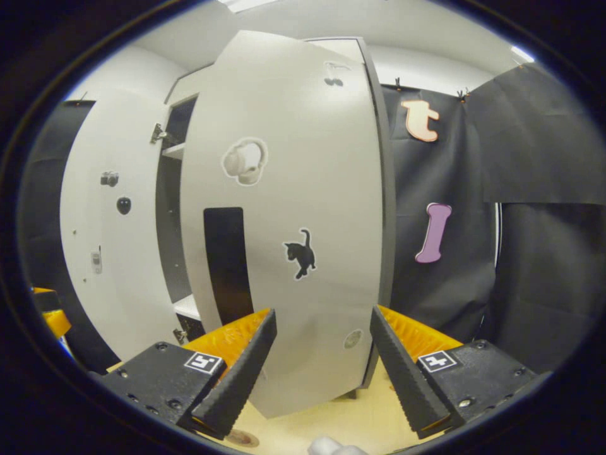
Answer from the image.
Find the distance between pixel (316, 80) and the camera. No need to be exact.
It's about 22 centimetres away.
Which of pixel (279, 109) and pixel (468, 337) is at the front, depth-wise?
It looks like pixel (279, 109) is nearer.
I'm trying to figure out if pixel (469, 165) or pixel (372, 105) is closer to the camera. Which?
Pixel (372, 105) is closer to the camera.
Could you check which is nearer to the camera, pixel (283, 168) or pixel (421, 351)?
Pixel (421, 351), by the look of it.
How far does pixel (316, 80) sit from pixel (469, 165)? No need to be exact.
Looks like 90 centimetres.
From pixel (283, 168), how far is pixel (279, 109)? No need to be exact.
roughly 9 centimetres
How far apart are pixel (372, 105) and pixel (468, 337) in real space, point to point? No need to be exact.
~133 centimetres
